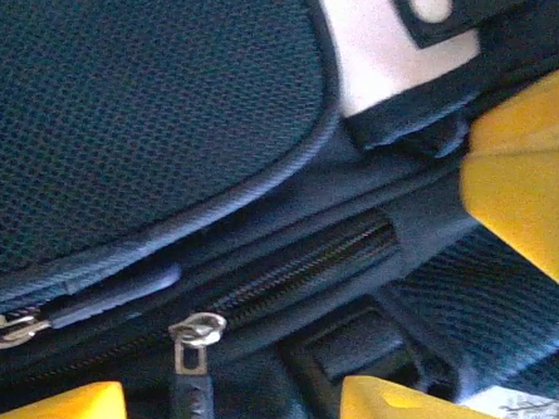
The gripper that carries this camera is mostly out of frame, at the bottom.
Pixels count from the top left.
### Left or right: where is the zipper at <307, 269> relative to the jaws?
The zipper at <307, 269>? right.

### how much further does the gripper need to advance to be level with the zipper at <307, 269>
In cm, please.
Looks like 4.2 cm.

